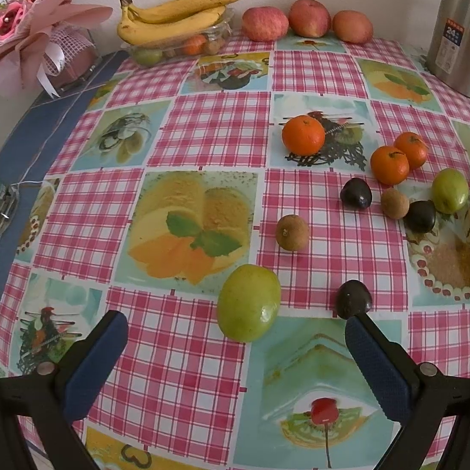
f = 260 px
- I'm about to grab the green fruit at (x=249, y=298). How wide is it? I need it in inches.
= 1.5
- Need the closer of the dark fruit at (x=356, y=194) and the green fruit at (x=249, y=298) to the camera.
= green fruit
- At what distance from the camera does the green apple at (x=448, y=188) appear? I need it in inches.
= 6.6
